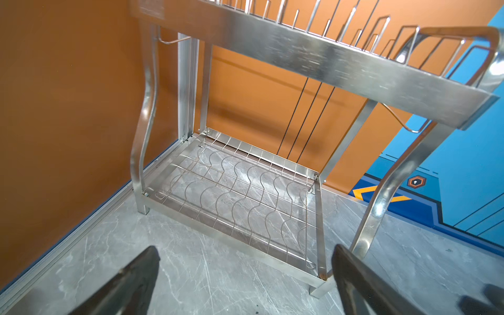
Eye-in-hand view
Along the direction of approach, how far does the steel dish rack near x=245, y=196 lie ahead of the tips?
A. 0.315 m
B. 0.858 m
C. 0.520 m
A. 0.315 m
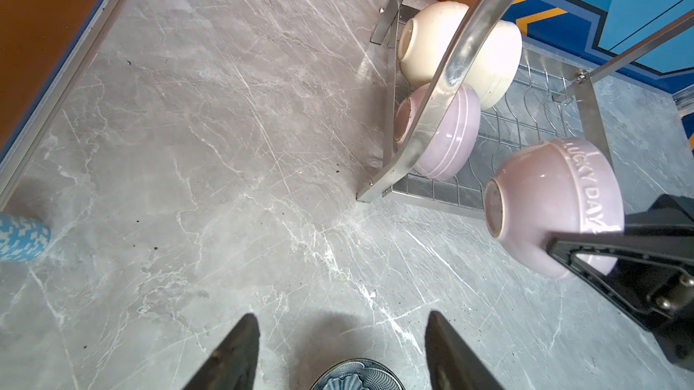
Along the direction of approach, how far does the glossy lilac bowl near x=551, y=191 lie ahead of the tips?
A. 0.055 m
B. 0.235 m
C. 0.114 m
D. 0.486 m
C. 0.114 m
